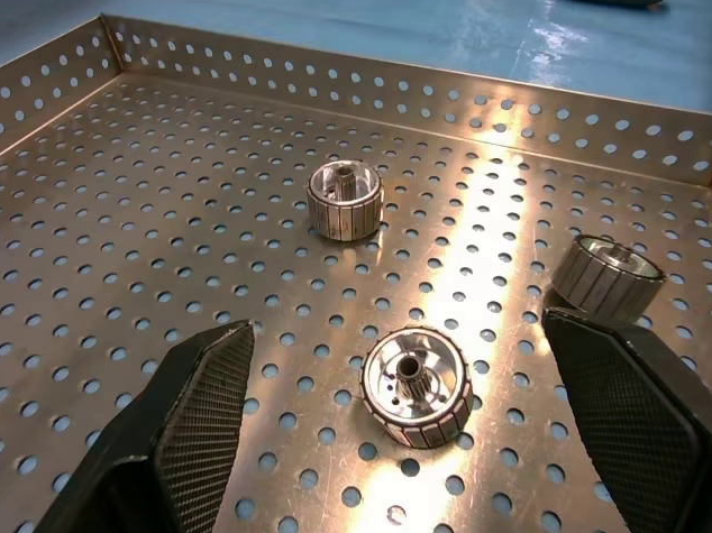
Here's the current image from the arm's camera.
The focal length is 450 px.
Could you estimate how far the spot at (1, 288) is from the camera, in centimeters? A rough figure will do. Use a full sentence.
As far as I can tell, the spot at (1, 288) is 21 cm from the camera.
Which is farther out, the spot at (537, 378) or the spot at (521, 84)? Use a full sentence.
Of the pair the spot at (537, 378) and the spot at (521, 84), the one farther out is the spot at (521, 84).
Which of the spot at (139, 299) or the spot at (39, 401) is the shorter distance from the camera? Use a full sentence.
In the depth comparison of the spot at (139, 299) and the spot at (39, 401), the closer one is the spot at (39, 401).
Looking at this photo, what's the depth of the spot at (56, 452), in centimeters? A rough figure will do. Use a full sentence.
Along the camera's viewing axis, the spot at (56, 452) is 16 cm out.
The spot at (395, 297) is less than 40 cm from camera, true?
Yes
